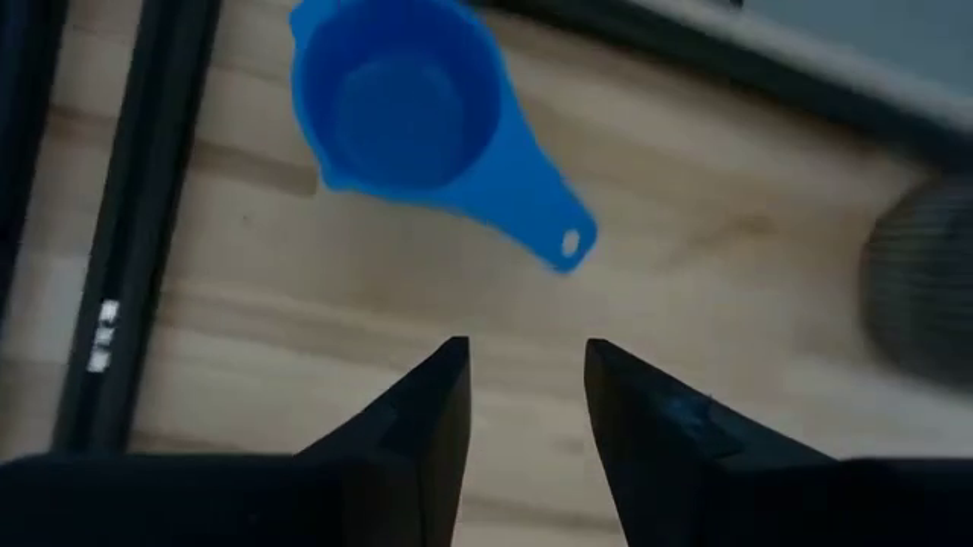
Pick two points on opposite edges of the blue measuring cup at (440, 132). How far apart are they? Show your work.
True size ≈ 7.7 cm
Edge pixels: (335, 191), (513, 92)
Apparent size = √((513 - 335)² + (191 - 92)²) = 204 px
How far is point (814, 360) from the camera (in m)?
0.284
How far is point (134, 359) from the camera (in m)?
0.203
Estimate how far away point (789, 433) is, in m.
0.285
